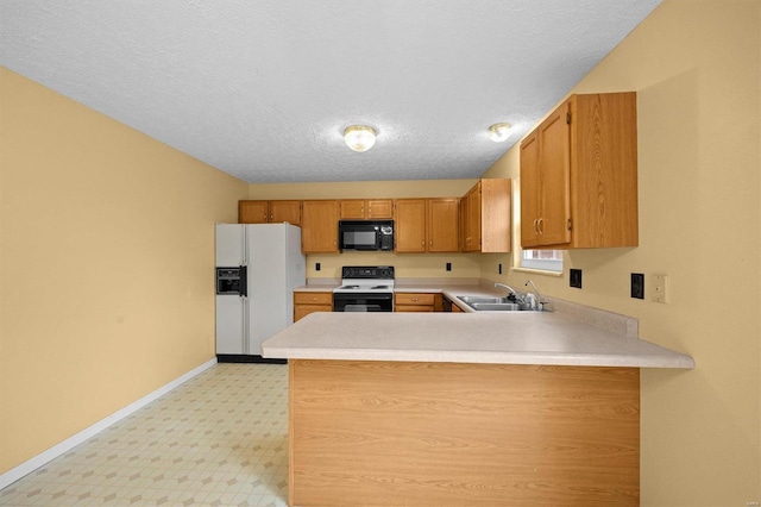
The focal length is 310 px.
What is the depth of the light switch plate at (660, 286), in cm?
132.2
